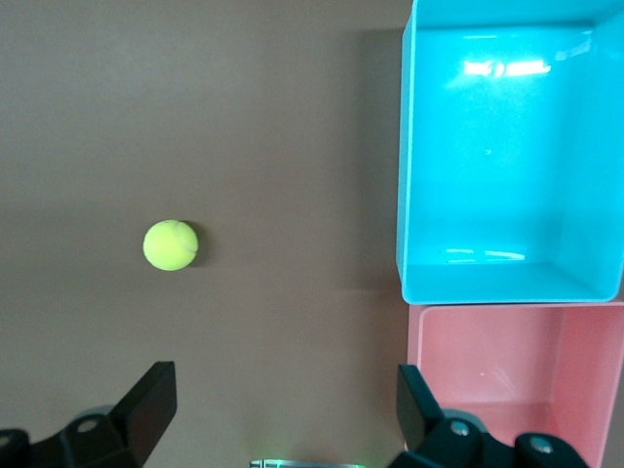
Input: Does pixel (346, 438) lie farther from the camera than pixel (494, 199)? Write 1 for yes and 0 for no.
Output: 1
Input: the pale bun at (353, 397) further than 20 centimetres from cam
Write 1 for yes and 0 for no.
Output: I can't answer that: there isn't a pale bun in the photo.
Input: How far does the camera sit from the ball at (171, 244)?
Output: The depth is 48.2 centimetres.
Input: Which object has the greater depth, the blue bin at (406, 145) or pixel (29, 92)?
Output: Pixel (29, 92).
